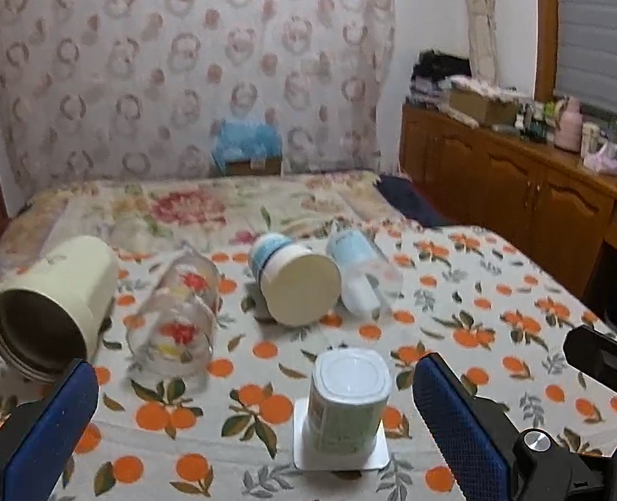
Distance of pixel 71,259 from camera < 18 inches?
Yes.
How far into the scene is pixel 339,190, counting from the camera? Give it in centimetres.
150.5 centimetres.
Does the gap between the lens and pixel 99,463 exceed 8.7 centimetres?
Yes.
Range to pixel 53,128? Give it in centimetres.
177.4 centimetres.
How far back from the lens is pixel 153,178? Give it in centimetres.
209.4 centimetres.
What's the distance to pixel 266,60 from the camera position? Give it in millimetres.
1992 millimetres.
